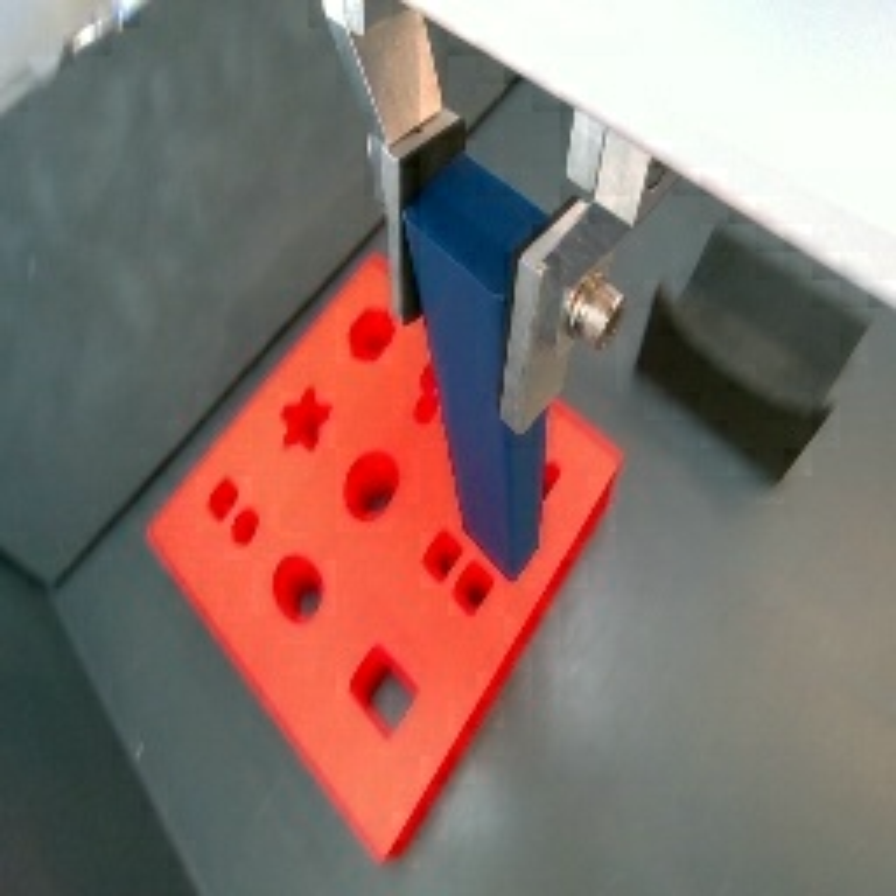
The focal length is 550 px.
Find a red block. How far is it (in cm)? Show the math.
Position in the image: (323, 544)
Edge pixels: (226, 434), (509, 663)
Apparent span = sqrt((509 - 226)^2 + (663 - 434)^2) = 364 px
Actual span: about 23.0 cm
Distance = focal length * actual span / apparent span = 550 * 23.0 / 364 = 34.8 cm
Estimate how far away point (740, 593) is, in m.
0.363
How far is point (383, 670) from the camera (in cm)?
35.8
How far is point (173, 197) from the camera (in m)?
0.429
